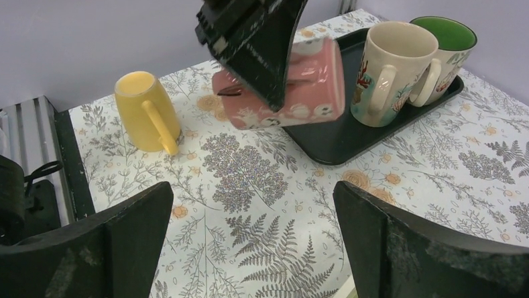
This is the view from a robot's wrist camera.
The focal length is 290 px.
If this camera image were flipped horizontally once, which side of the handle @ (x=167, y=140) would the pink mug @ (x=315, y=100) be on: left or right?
left
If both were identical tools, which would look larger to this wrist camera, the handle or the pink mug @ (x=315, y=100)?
the pink mug
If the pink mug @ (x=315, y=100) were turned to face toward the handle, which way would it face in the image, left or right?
left
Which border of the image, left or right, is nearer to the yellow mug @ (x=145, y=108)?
left
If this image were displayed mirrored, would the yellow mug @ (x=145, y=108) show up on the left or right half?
right
